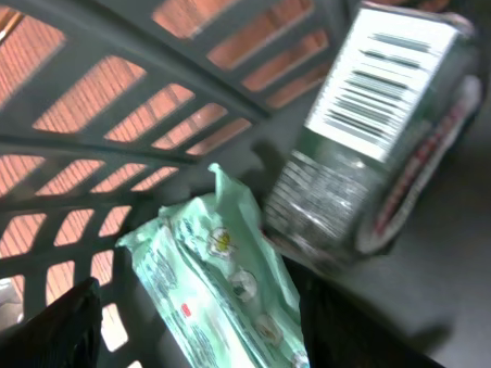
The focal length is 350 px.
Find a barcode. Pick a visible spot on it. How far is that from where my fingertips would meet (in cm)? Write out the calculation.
Where the fingertips would meet: at (196, 297), depth ≈ 9.5 cm
Barcode: at (398, 43), depth ≈ 7.9 cm
Ahead = object depth - fingertip depth = 7.9 - 9.5 = -1.6 cm
Right of the fingertips ≈ 4.6 cm
Down from the fingertips ≈ -6.3 cm
Distance = √(ahead² + right² + down²) = √((-1.6)² + 4.6² + (-6.3)²) = 8.0 cm
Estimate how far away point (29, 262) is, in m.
0.129
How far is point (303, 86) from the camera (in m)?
0.128
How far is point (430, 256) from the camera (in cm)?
12.9
